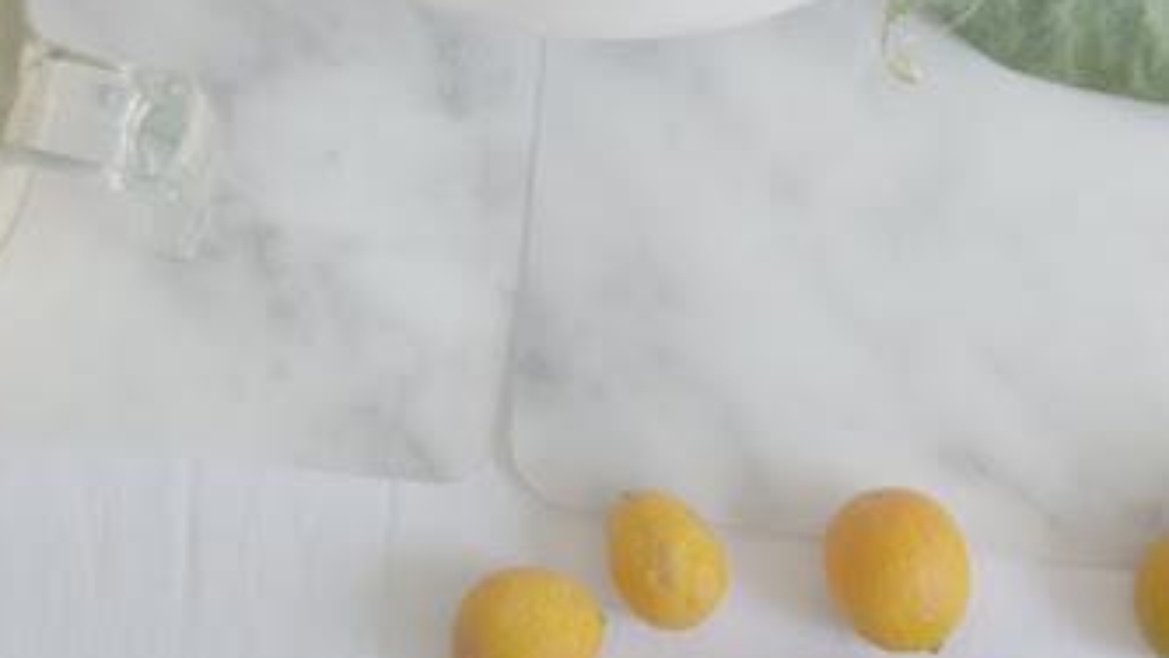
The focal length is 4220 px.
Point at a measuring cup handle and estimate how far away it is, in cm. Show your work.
Pixel: (120, 134)
Opposite edges: (26, 71), (208, 197)
Apparent size = √((208 − 26)² + (197 − 71)²) = 221 px
Real size ≈ 4.2 cm
Depth = focal length × real size / apparent size = 4220 × 4.2 / 221 = 80.2 cm
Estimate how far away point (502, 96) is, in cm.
84.4
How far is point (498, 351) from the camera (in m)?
0.837
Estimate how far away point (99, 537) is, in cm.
82.5
